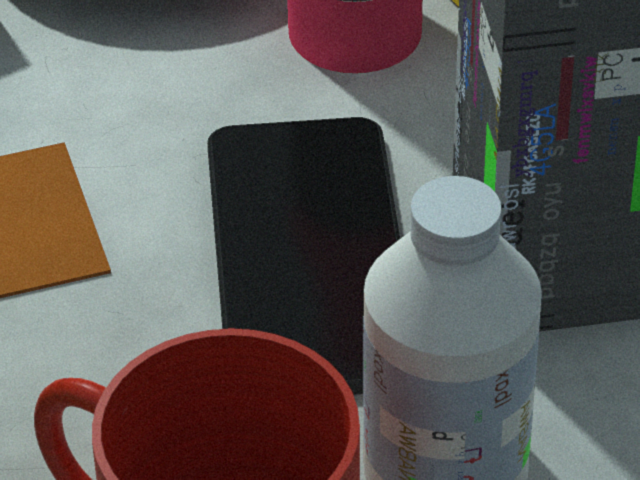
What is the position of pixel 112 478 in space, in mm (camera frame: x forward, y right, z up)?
(764, -66, -76)

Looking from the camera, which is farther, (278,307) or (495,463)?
(278,307)

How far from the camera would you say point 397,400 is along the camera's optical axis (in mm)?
832

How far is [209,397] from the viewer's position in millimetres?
829

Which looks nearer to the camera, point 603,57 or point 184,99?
point 603,57

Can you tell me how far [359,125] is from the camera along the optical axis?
101.8cm

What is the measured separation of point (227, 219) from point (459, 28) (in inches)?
5.16

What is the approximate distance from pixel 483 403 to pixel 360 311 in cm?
12.4

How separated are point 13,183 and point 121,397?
8.95 inches

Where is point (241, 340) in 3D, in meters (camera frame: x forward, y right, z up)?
(0.810, -0.026, -0.034)

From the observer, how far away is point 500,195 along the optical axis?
0.886 metres

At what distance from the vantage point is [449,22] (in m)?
1.080

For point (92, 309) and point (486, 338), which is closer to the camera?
point (486, 338)

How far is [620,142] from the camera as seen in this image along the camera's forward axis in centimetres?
87.7

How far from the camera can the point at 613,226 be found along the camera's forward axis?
906 millimetres

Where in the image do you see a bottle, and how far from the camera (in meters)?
(450, 344), 0.806 meters

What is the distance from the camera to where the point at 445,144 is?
1021 millimetres

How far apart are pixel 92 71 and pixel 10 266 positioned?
12.7cm
